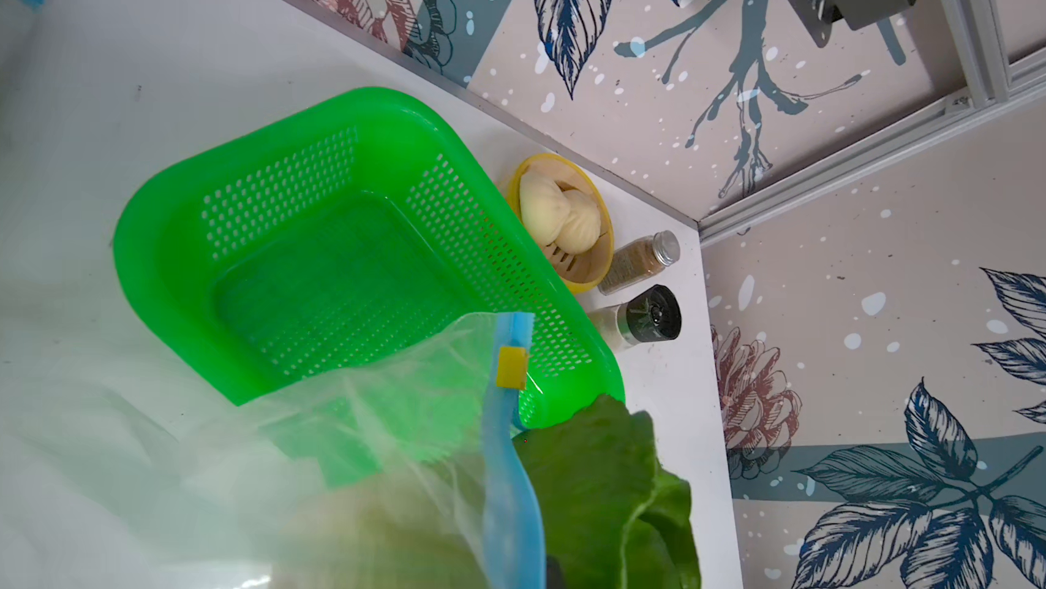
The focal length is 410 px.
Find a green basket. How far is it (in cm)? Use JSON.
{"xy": [309, 246], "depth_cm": 36.8}
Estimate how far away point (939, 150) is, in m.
0.610
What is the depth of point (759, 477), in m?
0.757
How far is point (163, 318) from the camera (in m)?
0.226
